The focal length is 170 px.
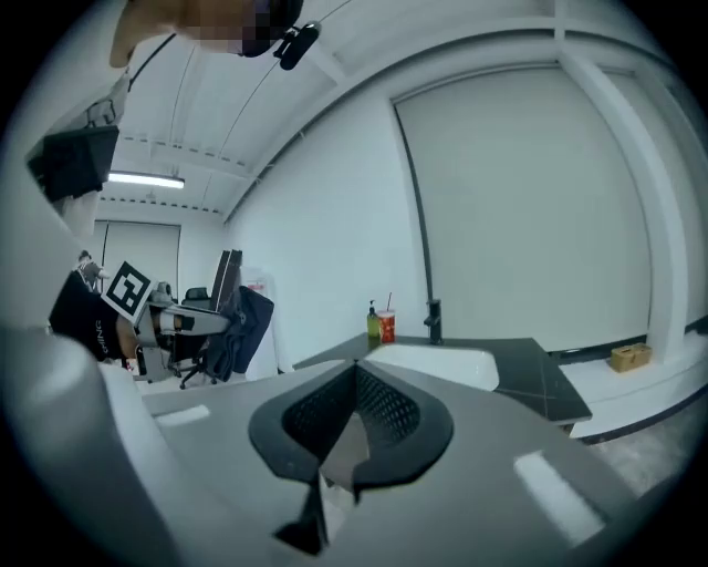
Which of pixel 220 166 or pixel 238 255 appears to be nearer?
pixel 220 166

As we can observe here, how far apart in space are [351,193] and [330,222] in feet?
0.84

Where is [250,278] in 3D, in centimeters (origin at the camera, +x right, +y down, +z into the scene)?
(-110.8, 0.4, 152.9)

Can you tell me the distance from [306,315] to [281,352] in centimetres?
66.4

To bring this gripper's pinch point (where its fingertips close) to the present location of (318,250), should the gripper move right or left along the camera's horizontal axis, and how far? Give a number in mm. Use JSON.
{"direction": "left", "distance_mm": 304}

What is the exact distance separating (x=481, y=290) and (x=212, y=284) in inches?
119.11

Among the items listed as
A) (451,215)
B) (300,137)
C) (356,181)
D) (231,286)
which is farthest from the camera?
(231,286)

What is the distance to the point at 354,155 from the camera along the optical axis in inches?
41.52

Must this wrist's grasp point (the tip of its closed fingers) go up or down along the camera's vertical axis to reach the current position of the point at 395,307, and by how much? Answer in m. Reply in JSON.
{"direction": "down", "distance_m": 0.106}

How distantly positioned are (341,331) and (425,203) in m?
1.02

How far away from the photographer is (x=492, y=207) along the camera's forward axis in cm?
73.4

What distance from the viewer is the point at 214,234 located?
272.7 centimetres

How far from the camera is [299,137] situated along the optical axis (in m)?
1.47

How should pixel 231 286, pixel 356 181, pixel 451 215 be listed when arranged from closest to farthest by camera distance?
pixel 451 215, pixel 356 181, pixel 231 286

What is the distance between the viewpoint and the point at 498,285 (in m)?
0.74

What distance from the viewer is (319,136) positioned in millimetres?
1287

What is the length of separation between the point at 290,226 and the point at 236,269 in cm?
146.6

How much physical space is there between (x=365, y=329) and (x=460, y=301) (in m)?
0.59

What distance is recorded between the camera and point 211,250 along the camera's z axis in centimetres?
269.1

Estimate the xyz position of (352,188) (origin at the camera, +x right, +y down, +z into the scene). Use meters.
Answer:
(-0.044, -0.615, 1.064)

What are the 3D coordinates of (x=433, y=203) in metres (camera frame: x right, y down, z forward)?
(0.462, -0.466, 0.934)

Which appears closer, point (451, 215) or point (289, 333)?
point (451, 215)

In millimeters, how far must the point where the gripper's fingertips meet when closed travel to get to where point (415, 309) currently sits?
784

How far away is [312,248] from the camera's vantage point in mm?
1281

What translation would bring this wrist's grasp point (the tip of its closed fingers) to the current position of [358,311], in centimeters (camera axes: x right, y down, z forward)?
(0.9, 15.8, 92.4)

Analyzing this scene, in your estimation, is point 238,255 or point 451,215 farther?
point 238,255

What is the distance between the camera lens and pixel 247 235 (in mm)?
2110
